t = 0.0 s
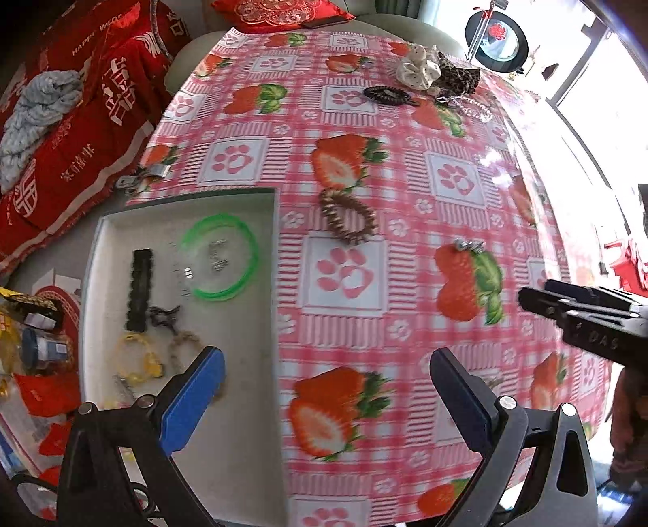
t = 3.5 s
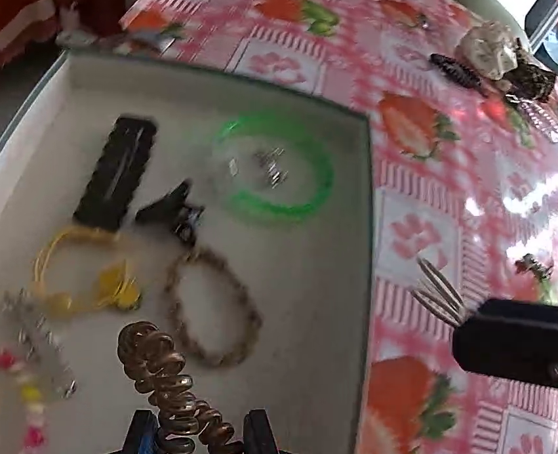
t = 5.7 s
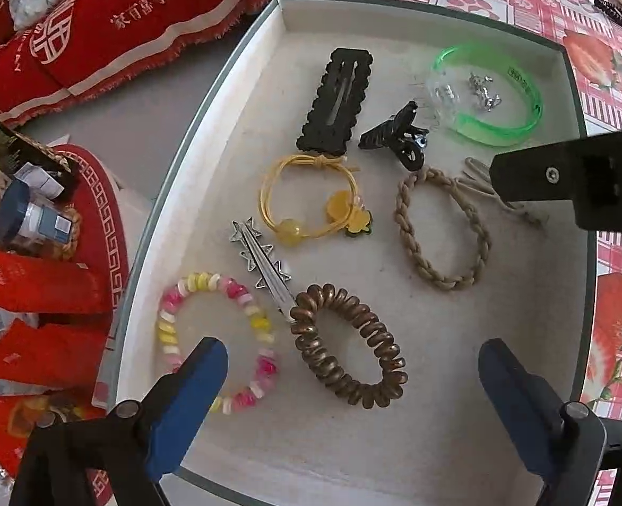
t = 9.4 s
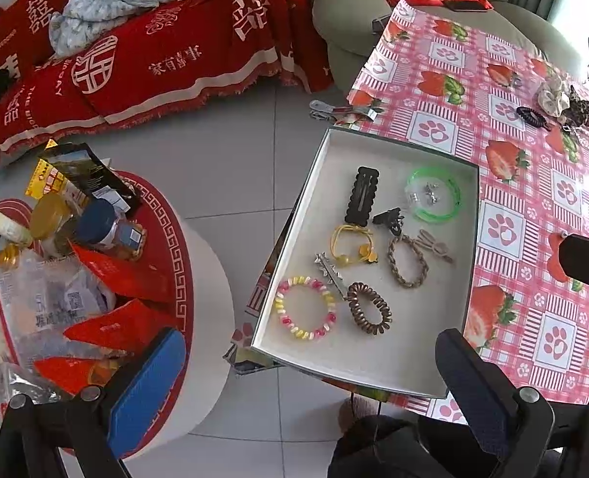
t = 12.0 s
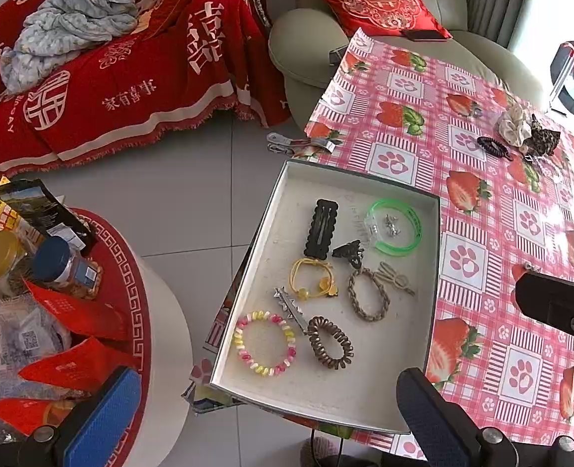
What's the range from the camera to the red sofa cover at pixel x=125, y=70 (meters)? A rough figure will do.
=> 0.88 m
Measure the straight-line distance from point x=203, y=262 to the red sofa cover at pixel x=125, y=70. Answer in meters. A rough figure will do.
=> 0.76 m
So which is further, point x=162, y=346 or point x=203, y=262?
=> point x=203, y=262
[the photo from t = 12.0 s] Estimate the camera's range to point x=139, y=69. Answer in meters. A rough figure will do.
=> 0.88 m
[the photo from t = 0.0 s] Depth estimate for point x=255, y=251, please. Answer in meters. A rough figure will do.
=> 0.20 m
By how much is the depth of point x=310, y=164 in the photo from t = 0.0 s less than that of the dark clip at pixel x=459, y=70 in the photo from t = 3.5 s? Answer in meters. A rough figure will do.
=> 0.17 m
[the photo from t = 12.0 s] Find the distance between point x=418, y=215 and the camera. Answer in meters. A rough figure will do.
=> 0.38 m
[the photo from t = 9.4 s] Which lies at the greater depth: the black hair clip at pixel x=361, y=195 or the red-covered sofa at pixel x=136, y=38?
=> the red-covered sofa
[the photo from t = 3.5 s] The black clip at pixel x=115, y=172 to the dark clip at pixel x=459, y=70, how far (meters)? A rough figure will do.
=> 0.39 m
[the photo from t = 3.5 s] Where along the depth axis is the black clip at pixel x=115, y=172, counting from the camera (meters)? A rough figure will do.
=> 0.22 m
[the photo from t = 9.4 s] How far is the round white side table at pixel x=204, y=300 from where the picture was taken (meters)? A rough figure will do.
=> 0.61 m
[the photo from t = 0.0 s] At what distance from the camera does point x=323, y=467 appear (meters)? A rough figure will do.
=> 0.17 m
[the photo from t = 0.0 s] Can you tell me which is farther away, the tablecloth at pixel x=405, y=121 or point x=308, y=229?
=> the tablecloth at pixel x=405, y=121
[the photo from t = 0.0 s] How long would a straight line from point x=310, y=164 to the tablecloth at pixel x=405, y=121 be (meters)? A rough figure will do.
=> 0.15 m
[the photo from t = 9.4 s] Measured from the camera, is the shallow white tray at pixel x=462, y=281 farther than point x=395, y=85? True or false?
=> false
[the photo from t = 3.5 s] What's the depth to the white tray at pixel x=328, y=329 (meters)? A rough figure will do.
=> 0.21 m
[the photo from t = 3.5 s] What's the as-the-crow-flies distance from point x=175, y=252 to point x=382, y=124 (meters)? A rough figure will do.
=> 0.21 m
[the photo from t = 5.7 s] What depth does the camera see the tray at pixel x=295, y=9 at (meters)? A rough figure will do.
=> 0.19 m
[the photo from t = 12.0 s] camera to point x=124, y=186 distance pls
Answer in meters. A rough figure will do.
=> 1.13 m
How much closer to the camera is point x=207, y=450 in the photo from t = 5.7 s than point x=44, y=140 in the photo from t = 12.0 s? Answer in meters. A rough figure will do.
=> 0.83 m
